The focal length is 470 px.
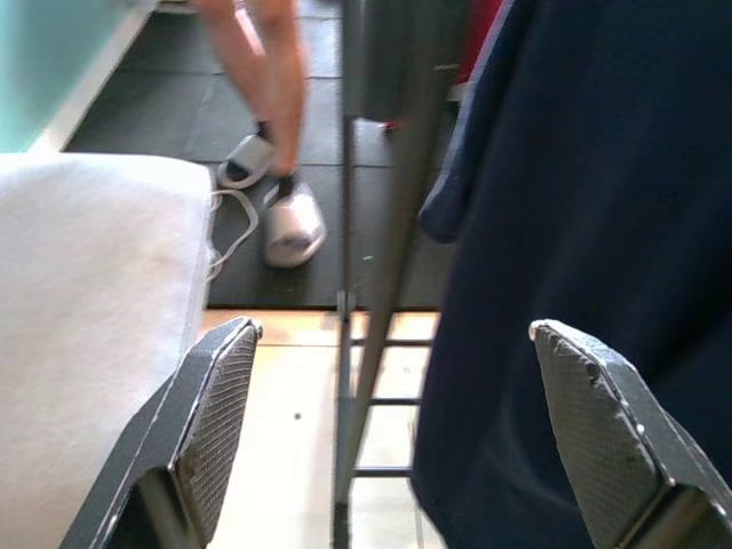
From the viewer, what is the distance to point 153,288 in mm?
563

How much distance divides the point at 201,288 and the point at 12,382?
217 mm

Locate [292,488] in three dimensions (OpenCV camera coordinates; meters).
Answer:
(-0.154, 0.432, 0.936)

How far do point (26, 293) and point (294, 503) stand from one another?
0.627m

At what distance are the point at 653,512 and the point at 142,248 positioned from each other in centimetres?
61.3

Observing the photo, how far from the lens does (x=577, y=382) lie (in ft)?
0.293

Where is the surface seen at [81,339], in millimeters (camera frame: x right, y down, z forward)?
(-323, 72, 520)

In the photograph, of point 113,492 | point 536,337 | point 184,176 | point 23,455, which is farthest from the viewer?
point 184,176

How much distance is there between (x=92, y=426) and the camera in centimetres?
46.8

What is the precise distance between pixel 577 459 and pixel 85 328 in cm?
57.0

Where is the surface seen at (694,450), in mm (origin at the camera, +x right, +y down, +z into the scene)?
(49, 26, 69)

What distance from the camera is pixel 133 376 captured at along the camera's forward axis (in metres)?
0.501

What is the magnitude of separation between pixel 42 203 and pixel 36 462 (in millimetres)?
305

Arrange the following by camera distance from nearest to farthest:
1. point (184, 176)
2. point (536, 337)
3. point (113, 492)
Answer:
point (113, 492) < point (536, 337) < point (184, 176)

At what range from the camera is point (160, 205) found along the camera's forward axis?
2.024 ft

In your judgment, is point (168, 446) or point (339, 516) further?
point (339, 516)

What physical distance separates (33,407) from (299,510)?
0.579m

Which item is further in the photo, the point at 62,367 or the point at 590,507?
the point at 62,367

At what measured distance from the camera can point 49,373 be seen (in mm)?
496

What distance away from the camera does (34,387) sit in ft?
1.595

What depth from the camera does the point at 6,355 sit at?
50.5 cm

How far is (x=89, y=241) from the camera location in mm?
561

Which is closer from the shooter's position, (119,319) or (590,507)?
(590,507)
